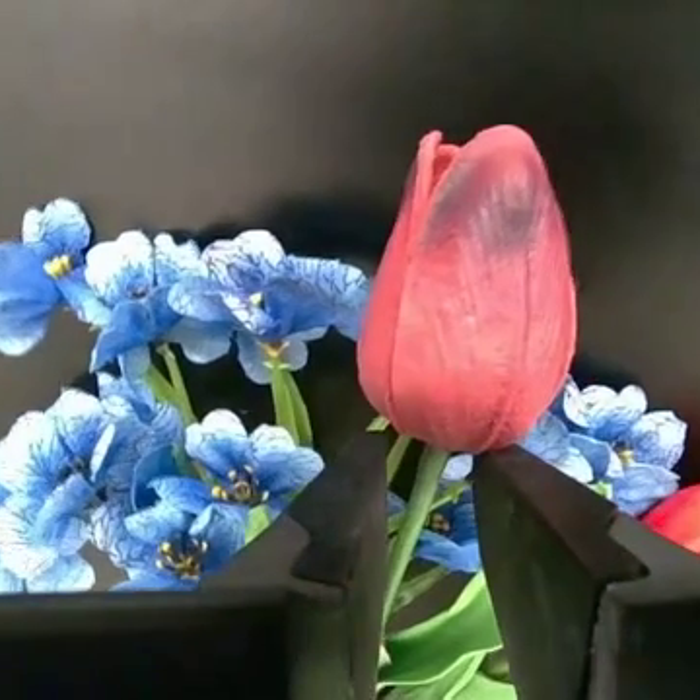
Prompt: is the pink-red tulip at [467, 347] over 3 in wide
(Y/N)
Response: N.

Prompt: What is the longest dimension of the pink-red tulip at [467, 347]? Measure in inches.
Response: 1.8

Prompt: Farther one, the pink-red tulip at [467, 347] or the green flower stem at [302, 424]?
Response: green flower stem

